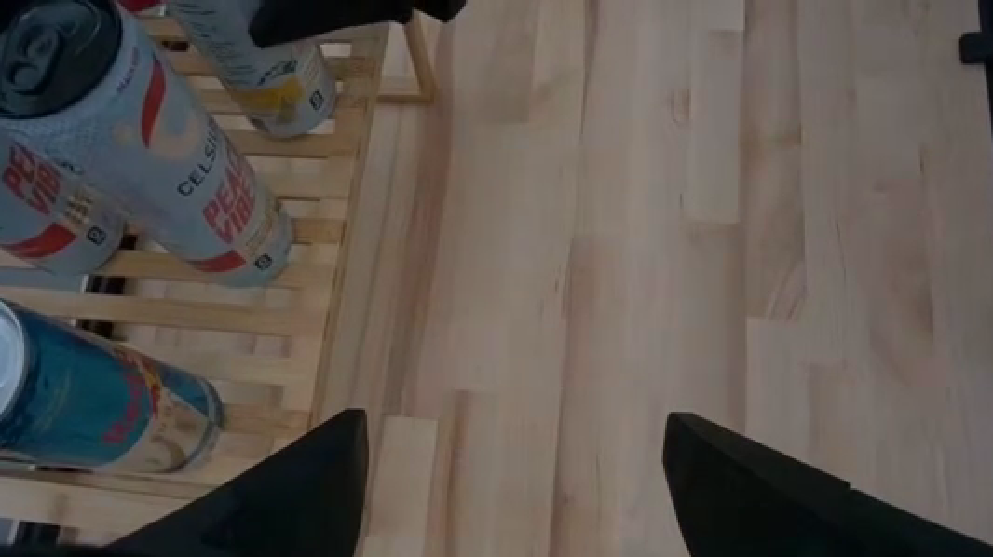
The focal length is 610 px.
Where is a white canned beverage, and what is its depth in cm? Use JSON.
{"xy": [66, 73], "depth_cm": 18.5}
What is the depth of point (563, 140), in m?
0.519
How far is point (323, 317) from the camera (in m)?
0.314
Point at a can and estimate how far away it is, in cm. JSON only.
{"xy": [8, 384], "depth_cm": 17.8}
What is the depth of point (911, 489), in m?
0.426
